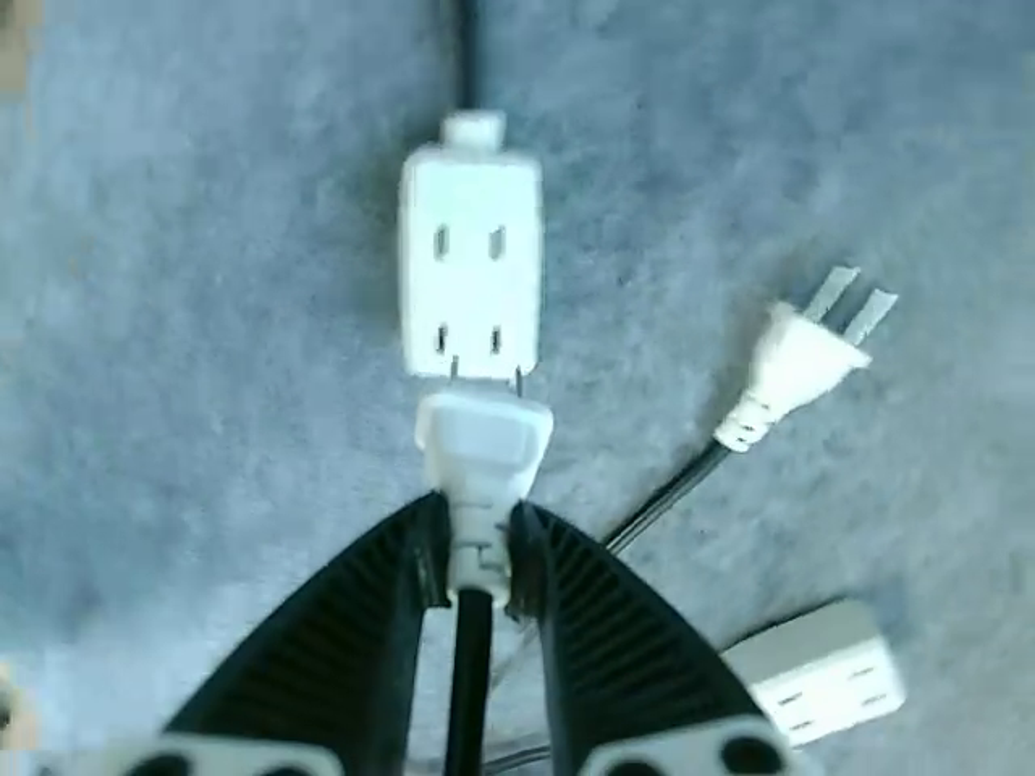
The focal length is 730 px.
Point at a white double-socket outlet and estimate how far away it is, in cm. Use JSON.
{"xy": [820, 671], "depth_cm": 21.2}
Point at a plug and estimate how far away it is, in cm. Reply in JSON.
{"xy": [802, 359], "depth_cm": 18.2}
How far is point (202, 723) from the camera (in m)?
0.080
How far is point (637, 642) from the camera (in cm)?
9.6
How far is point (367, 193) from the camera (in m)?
0.167
